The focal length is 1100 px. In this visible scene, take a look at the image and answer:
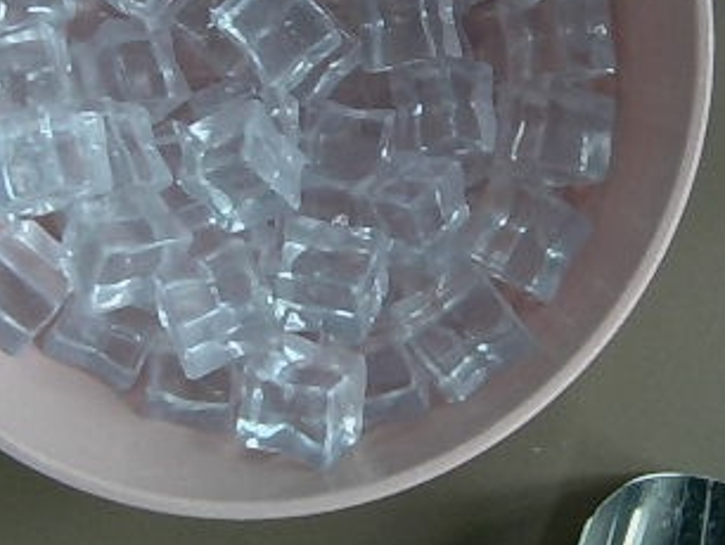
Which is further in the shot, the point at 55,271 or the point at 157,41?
the point at 157,41

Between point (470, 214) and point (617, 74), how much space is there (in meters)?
0.049

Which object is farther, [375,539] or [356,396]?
[375,539]

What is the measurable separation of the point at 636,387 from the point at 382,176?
0.106m

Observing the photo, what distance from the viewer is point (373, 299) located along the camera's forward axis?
264mm

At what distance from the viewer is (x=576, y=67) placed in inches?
10.55

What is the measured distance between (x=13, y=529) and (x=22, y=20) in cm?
16.4

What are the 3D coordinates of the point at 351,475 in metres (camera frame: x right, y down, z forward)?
(-0.002, 0.044, 0.242)

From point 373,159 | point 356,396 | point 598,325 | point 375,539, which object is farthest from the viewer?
point 375,539

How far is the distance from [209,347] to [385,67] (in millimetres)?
86

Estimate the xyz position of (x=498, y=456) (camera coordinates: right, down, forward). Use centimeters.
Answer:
(4.0, 5.4, 32.8)

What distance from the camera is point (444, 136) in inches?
10.92

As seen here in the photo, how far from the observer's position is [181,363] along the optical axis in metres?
0.265

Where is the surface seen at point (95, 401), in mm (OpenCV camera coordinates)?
(-65, 32, 273)

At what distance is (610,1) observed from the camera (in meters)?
0.264

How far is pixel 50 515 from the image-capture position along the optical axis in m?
0.343

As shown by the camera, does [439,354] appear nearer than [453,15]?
Yes

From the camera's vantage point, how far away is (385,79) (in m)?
0.286

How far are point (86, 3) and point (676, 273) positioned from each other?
0.182 m

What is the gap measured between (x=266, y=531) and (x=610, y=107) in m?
0.164

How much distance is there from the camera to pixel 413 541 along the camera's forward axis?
332 millimetres

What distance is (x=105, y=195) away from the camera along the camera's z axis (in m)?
0.265

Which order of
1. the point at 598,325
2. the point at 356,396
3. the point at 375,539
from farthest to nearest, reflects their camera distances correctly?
1. the point at 375,539
2. the point at 356,396
3. the point at 598,325
